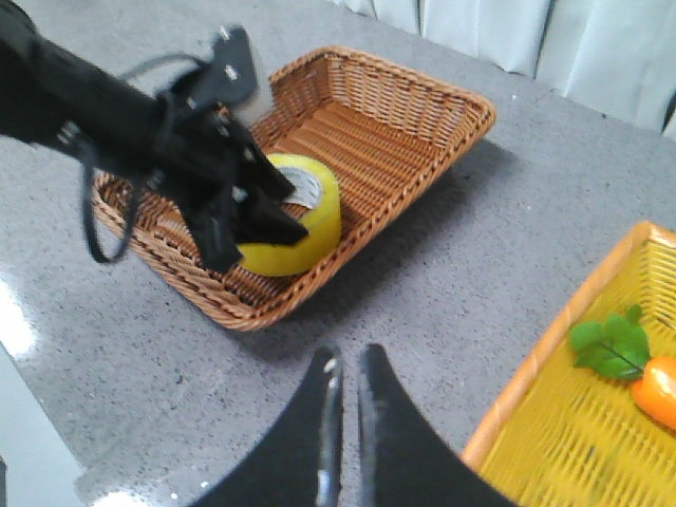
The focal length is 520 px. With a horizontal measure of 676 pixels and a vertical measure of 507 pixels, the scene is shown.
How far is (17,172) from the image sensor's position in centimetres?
59.6

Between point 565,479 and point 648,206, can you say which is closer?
point 565,479

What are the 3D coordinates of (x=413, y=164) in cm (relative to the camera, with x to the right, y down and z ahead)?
(7.4, -8.1, 53.6)

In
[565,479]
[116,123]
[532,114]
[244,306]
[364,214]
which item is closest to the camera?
[116,123]

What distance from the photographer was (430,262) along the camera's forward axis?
0.469 m

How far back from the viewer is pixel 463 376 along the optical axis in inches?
15.53

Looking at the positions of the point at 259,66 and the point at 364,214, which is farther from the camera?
the point at 364,214

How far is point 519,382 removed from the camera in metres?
0.318

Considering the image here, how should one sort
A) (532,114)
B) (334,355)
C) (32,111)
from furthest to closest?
(532,114) → (32,111) → (334,355)

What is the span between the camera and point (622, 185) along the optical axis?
51.7cm

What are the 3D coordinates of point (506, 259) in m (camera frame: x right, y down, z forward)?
(0.148, 0.015, 0.467)

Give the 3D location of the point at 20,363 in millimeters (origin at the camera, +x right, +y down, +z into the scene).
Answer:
(-264, 100, 429)

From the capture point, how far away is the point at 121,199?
0.483 metres

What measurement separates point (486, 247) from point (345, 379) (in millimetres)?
399

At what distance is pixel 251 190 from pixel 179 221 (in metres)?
0.186

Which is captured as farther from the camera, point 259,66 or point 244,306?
point 244,306

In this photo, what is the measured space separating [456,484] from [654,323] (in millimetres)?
403

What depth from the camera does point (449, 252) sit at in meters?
0.475

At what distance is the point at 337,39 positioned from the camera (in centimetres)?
75.0

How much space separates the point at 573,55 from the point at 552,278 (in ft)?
0.981

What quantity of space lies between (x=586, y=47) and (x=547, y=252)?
24.8 cm

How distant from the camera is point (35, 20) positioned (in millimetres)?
857

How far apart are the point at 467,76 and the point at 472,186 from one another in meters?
0.204
